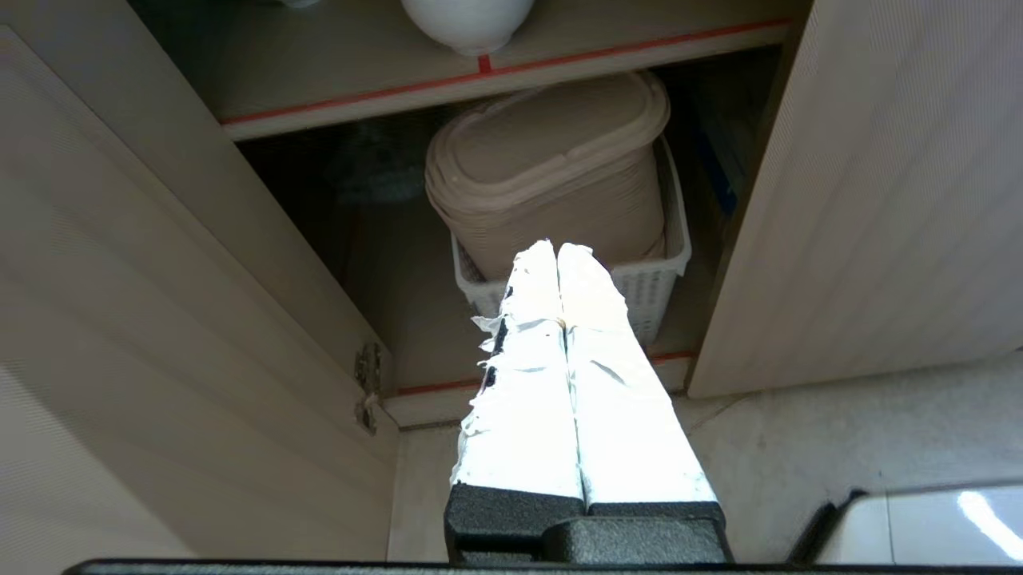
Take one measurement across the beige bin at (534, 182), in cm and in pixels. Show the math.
Actual size ≈ 23.0 cm
Edge pixels: (430, 199), (655, 163)
Size in pixels = √((655 − 430)² + (199 − 163)²) = 228 px
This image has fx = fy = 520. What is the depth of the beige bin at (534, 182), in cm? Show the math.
Depth = focal length × actual size / size in pixels = 520 × 23.0 / 228 = 52.5 cm
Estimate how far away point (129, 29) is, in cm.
34.1
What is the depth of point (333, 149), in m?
0.923
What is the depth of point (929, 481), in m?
0.635
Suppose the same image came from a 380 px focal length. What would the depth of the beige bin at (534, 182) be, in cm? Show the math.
Depth = focal length × actual size / size in pixels = 380 × 23.0 / 228 = 38.3 cm
